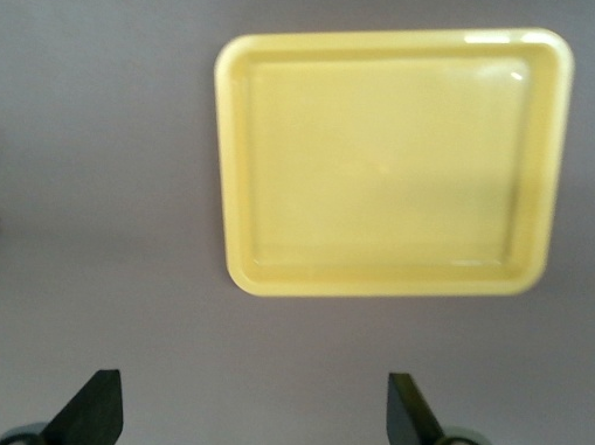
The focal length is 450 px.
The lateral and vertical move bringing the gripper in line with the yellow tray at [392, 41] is 0.109 m to the right and 0.193 m up.
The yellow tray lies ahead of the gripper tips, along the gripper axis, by 0.279 m.
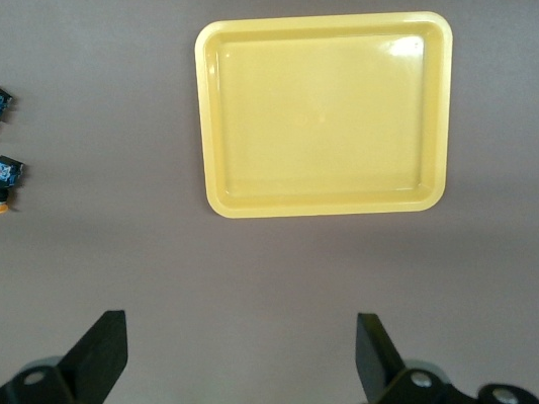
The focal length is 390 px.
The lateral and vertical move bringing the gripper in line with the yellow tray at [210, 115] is 0.067 m to the left and 0.101 m up.
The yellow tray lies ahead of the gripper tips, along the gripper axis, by 0.379 m.
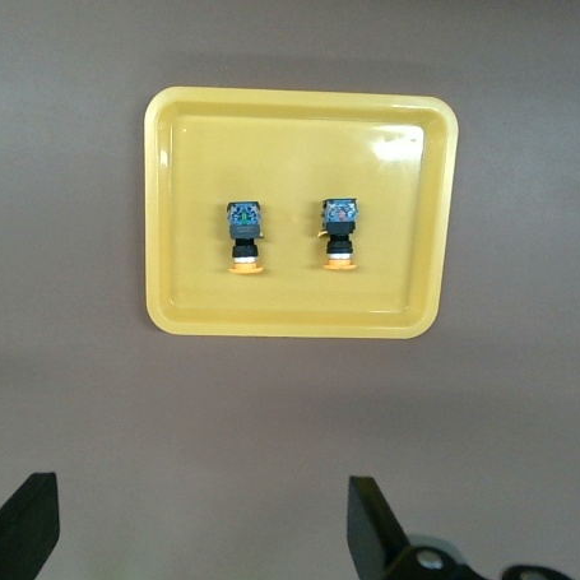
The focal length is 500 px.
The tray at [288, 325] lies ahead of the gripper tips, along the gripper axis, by 0.407 m.
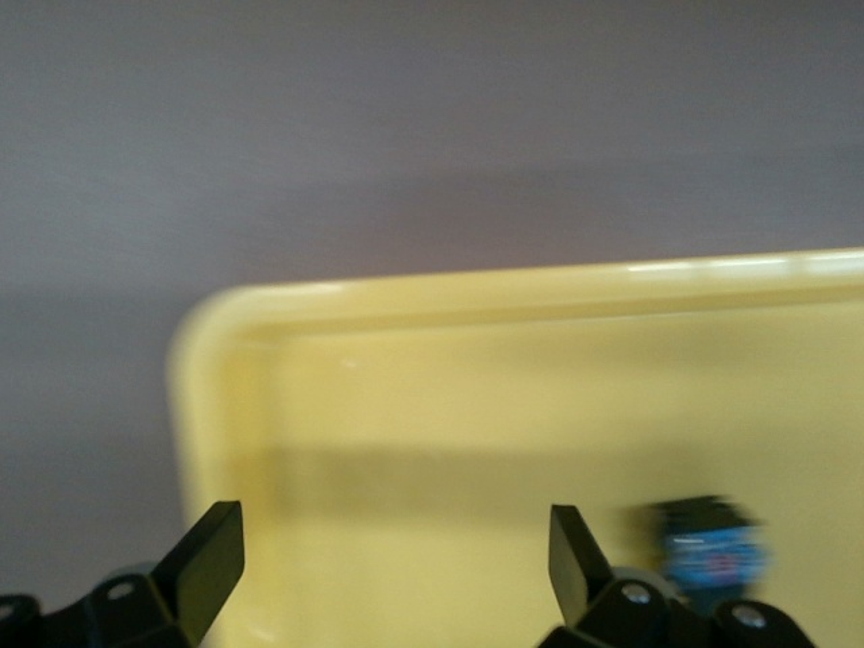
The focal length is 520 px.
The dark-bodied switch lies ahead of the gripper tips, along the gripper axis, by 0.040 m.
